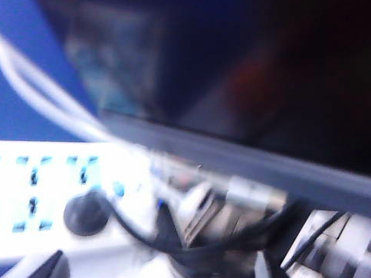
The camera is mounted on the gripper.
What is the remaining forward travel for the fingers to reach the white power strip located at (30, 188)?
172 mm

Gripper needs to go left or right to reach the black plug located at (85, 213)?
Left

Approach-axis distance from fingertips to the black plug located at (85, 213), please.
151 mm

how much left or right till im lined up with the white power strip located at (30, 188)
Left by 144 mm

